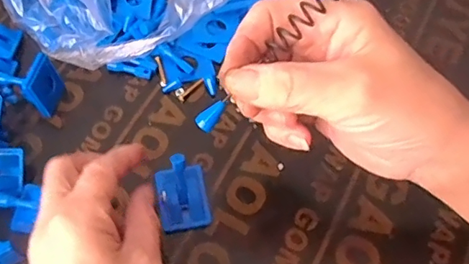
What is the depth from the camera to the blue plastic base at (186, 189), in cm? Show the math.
Opposite edges: (173, 155), (188, 230)
Real size parallel to the image plane ≈ 5.4 cm
Size in pixels = √((188 − 173)² + (230 − 155)²) = 76 px
Focal length ≈ 500 px
Distance from the camera = focal length × real size ÷ size in pixels = 500 × 5.4 ÷ 76 = 35.5 cm
